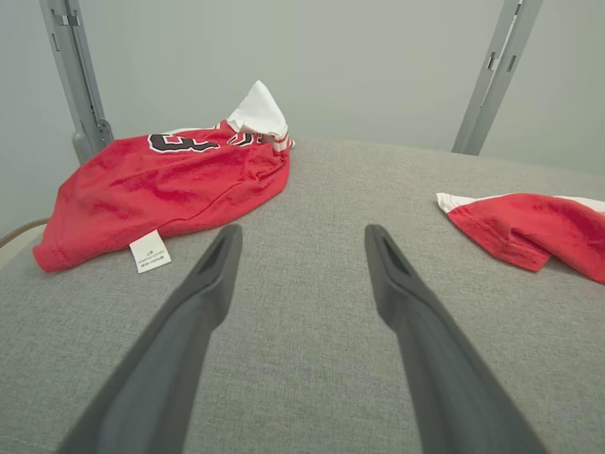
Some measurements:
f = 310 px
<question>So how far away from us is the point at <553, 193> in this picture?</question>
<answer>Roughly 39.2 cm.</answer>
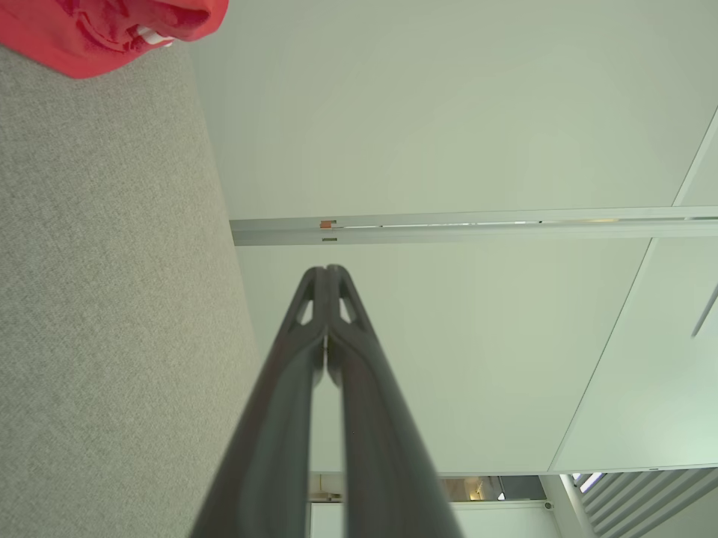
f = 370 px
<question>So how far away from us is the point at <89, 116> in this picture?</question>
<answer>Roughly 18.8 cm.</answer>
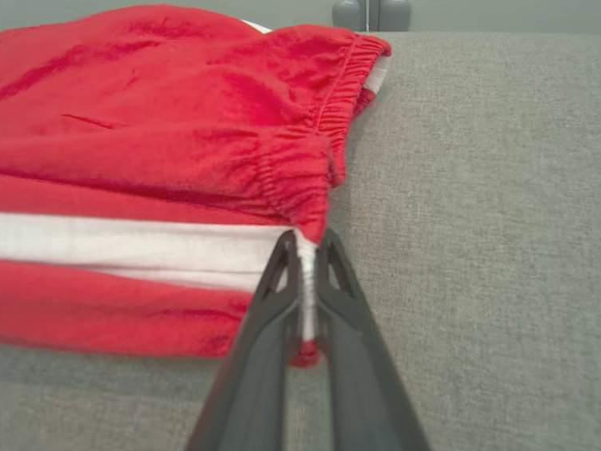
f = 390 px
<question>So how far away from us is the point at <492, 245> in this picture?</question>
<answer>Roughly 16.6 cm.</answer>
